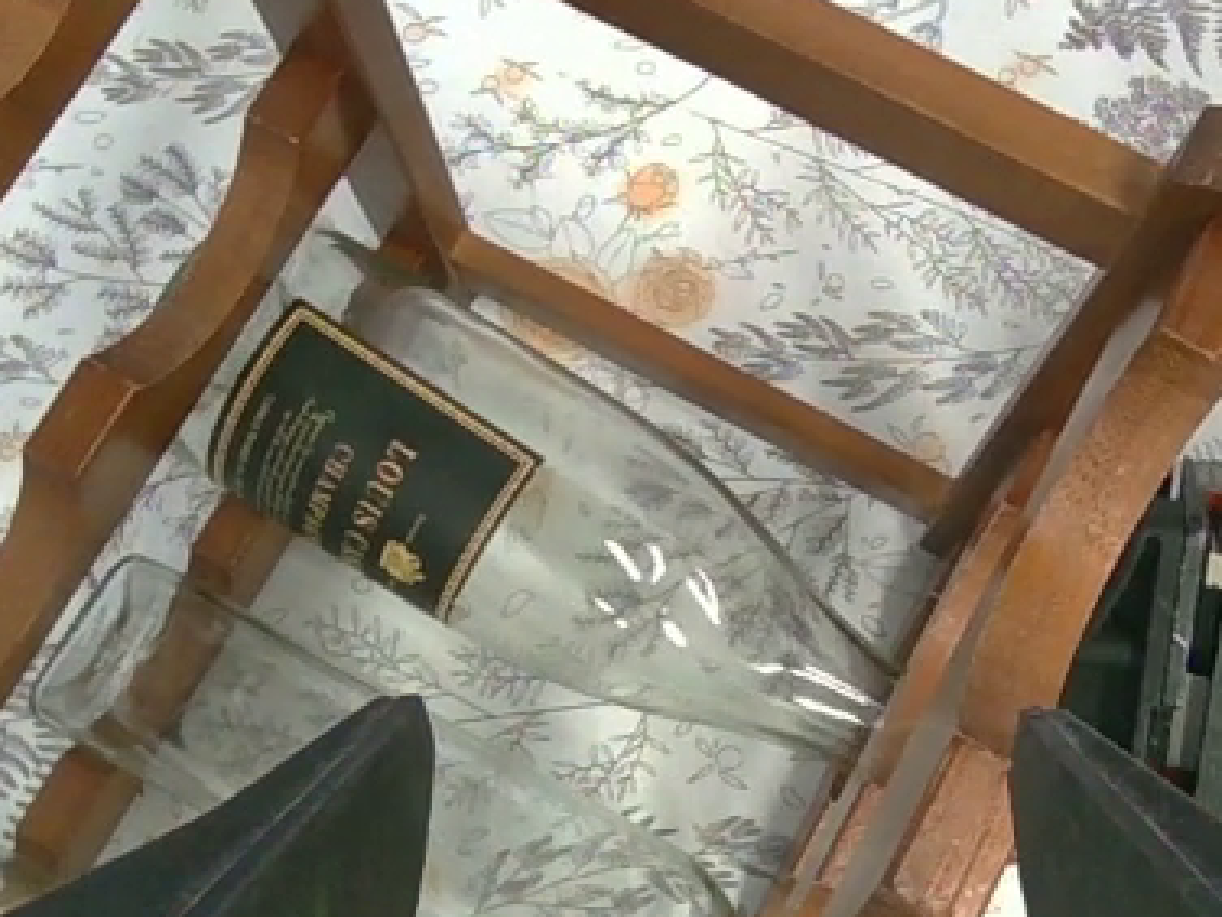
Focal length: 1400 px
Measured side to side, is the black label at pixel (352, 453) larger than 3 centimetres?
Yes

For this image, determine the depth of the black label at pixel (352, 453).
35.5 centimetres

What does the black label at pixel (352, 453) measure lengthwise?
7.7 centimetres

